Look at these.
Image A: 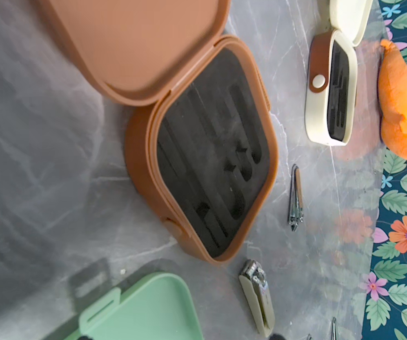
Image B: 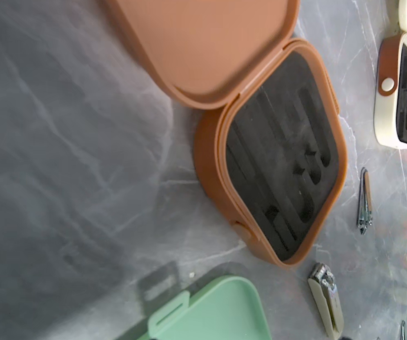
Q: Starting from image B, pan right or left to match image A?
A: Right.
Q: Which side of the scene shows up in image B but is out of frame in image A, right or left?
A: Left.
